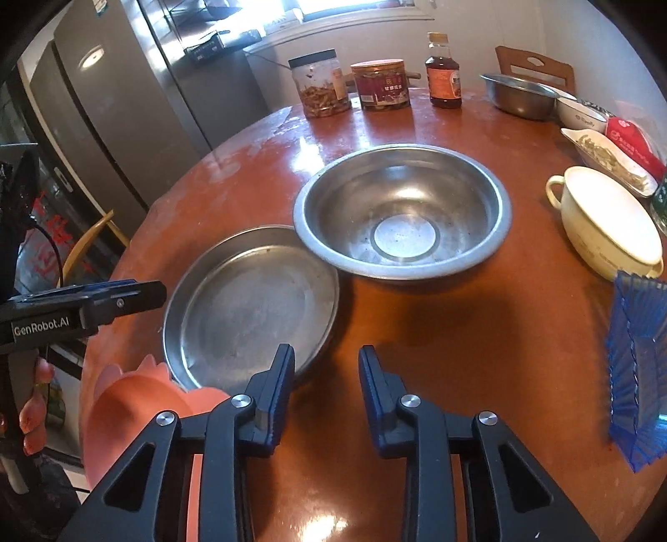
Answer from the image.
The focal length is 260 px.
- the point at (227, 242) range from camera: 20.7 cm
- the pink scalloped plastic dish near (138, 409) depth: 13.4 cm
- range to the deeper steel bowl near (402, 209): 20.5 cm
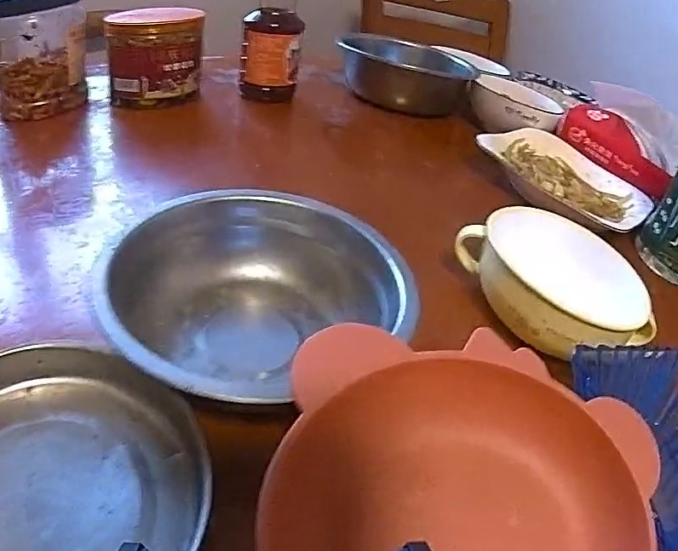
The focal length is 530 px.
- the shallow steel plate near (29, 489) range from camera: 16.8 cm
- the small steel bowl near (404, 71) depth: 53.1 cm
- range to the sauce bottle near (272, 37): 49.0 cm
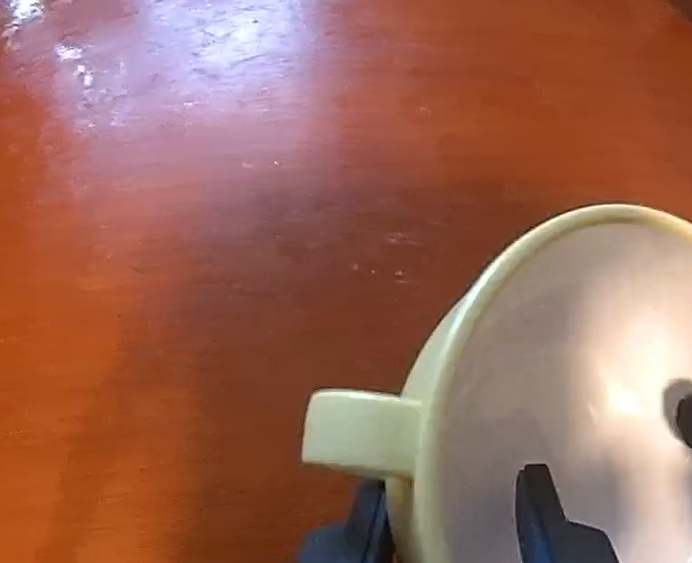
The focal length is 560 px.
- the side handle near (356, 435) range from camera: 8.7 cm
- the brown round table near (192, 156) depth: 19.2 cm
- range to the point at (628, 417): 13.4 cm
